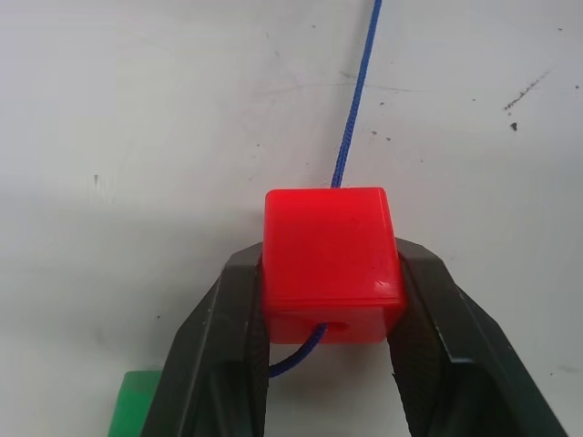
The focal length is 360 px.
Give the 3D distance separating the spot at (317,244) and the red block near (332,260). Reply in plain English.
The distance of the spot at (317,244) from the red block near (332,260) is about 0.2 inches.
Give the 3D distance separating the spot at (363,85) and the spot at (145,306). Reply in plain English.
The distance of the spot at (363,85) from the spot at (145,306) is about 4.0 inches.
Give the 3D distance separating the spot at (198,307) and the spot at (198,164). Reply in plain English.
The distance of the spot at (198,307) from the spot at (198,164) is about 2.5 inches.
Give the 3D distance separating the spot at (221,221) and the spot at (328,78). Reply in plain English.
The distance of the spot at (221,221) from the spot at (328,78) is about 2.6 inches.
Need depth of the red block near (332,260) from the camera. Reply in plain English.
Along the camera's viewing axis, the red block near (332,260) is 3.0 inches out.
How far does the camera sit from the spot at (317,244)? Reply in plain English.
Along the camera's viewing axis, the spot at (317,244) is 3.1 inches out.
So how far away from us is the spot at (145,306) in this picture? Reply in plain English.
Seen from the camera, the spot at (145,306) lies at a depth of 4.1 inches.
